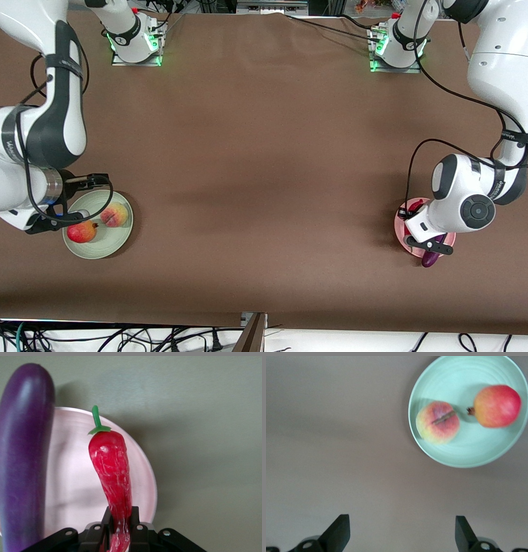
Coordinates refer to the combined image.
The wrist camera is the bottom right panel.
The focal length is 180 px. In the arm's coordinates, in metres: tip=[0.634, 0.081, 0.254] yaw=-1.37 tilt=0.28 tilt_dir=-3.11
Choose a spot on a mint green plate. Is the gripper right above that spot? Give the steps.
Mint green plate: at (462, 374)
Going straight down, the gripper lands at: (414, 441)
Gap right in the picture ≈ 0.090 m
Gap up in the picture ≈ 0.126 m
Picture right, in the arm's axes = (cos(yaw), sin(yaw)) = (cos(-1.37), sin(-1.37)) = (0.199, -0.980)
Picture up, in the arm's axes = (-sin(yaw), cos(yaw)) = (0.980, 0.199)
Move = gap right × picture right + gap up × picture up = 0.090 × (0.199, -0.980) + 0.126 × (0.980, 0.199) = (0.141, -0.063) m
New position = tip + move = (0.634, 0.081) + (0.141, -0.063) = (0.775, 0.018) m
Distance to move = √(0.141² + (-0.063)²) = 0.154 m
Lined up (within 0.02 m)? 0.154 ≥ 0.02, so no
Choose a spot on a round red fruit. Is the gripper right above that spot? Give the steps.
Round red fruit: at (498, 405)
Going straight down, the gripper lands at: (414, 441)
Gap right in the picture ≈ 0.137 m
Gap up in the picture ≈ 0.077 m
Picture right, in the arm's axes = (cos(yaw), sin(yaw)) = (cos(-1.37), sin(-1.37)) = (0.199, -0.980)
Picture up, in the arm's axes = (-sin(yaw), cos(yaw)) = (0.980, 0.199)
Move = gap right × picture right + gap up × picture up = 0.137 × (0.199, -0.980) + 0.077 × (0.980, 0.199) = (0.103, -0.119) m
New position = tip + move = (0.634, 0.081) + (0.103, -0.119) = (0.737, -0.038) m
Distance to move = √(0.103² + (-0.119)²) = 0.157 m
Lined up (within 0.02 m)? 0.157 ≥ 0.02, so no
